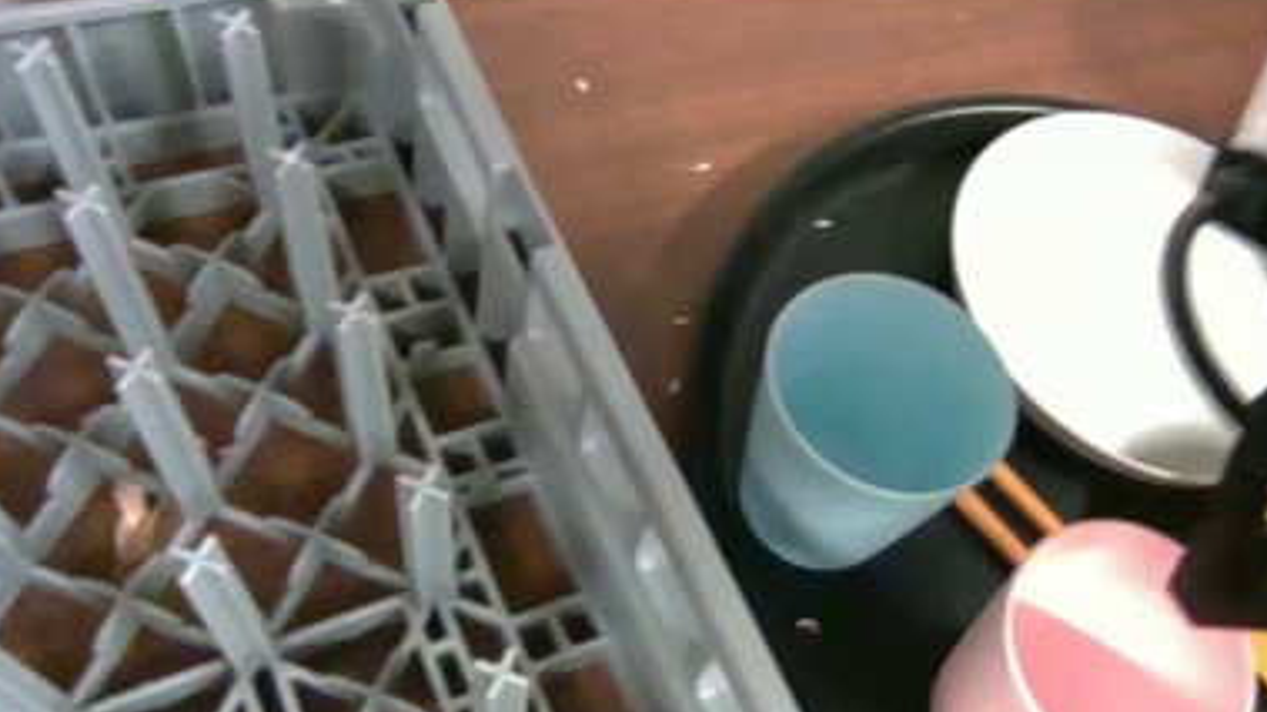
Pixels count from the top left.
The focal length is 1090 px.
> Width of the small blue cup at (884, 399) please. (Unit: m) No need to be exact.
0.09
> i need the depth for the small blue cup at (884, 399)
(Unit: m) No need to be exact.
0.37
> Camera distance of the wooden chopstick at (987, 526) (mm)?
401
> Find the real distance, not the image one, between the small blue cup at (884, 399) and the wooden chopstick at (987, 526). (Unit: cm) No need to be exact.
7
